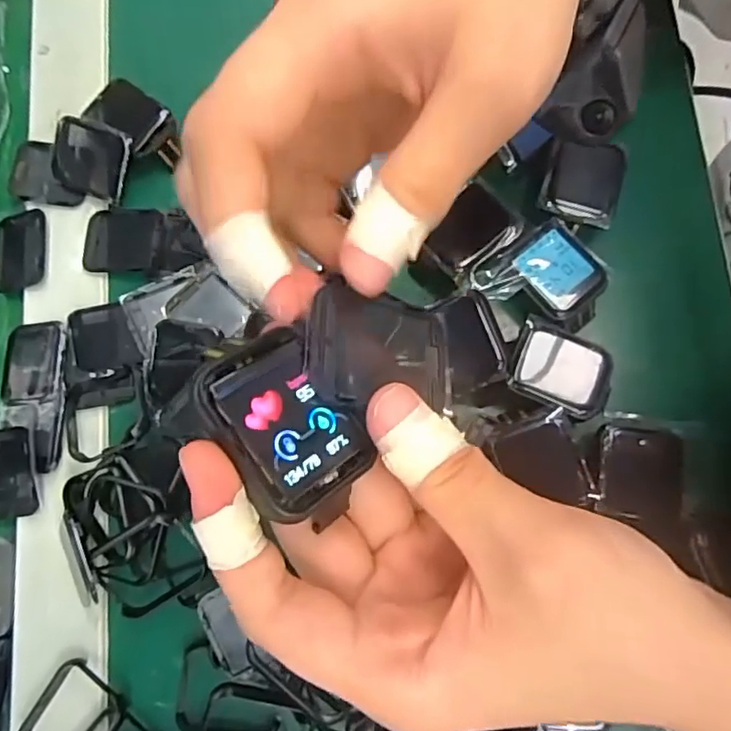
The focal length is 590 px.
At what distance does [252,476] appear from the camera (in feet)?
0.435

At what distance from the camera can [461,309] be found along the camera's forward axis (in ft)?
0.861

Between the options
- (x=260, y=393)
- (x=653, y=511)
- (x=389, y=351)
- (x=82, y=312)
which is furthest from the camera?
(x=82, y=312)

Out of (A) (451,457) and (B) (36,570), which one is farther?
(B) (36,570)

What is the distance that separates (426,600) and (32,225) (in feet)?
0.848

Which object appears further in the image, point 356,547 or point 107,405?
point 107,405

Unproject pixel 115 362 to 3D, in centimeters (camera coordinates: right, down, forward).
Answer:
(-11.7, -0.1, 27.1)

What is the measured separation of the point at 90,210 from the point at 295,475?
222mm

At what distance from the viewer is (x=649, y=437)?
255 mm

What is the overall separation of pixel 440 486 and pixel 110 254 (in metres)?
0.216

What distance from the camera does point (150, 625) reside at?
0.246m

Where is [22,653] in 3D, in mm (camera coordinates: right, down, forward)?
(-147, 123, 239)

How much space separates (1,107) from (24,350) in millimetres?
137

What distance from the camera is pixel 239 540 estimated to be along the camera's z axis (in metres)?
0.130

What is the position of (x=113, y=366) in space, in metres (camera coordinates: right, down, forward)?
(-0.118, 0.001, 0.270)

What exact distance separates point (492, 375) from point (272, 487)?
0.148 m

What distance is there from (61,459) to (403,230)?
0.196 m

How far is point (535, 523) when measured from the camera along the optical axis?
0.415ft

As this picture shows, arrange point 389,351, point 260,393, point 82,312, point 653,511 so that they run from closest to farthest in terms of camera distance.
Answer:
point 260,393, point 389,351, point 653,511, point 82,312

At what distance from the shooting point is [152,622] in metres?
0.246

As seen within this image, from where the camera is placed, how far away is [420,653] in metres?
0.130

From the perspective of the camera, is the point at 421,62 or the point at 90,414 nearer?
the point at 421,62

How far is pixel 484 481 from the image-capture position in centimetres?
13.5
